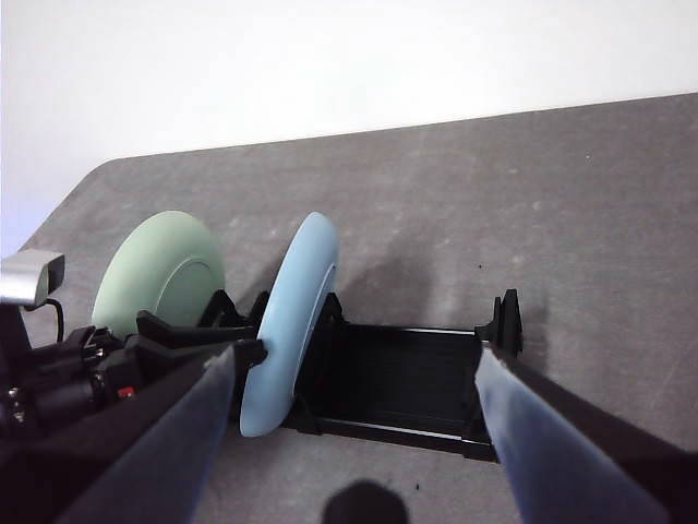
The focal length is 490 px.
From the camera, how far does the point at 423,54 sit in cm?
69.8

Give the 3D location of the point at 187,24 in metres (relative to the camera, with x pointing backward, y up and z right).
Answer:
(-0.761, 0.363, -0.263)

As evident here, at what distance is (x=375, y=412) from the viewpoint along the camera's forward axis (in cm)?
45.9

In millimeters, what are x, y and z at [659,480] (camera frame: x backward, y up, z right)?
(-67, -30, 41)

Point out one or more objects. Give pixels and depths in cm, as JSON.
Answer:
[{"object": "rack", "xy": [404, 381], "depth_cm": 47.2}]

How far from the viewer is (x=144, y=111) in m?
0.92

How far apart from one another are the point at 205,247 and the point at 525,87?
0.49m

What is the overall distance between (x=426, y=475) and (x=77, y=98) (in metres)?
0.92

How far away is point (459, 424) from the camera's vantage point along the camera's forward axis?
427 millimetres

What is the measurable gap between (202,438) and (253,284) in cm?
54.3

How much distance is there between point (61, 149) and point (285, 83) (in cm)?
56.6

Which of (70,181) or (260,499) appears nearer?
(260,499)

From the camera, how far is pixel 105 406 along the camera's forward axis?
33.3 centimetres

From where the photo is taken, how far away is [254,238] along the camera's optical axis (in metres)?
0.71

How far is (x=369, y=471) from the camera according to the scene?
42.9cm

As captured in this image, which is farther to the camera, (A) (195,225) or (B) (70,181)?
(B) (70,181)

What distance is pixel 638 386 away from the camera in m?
0.41
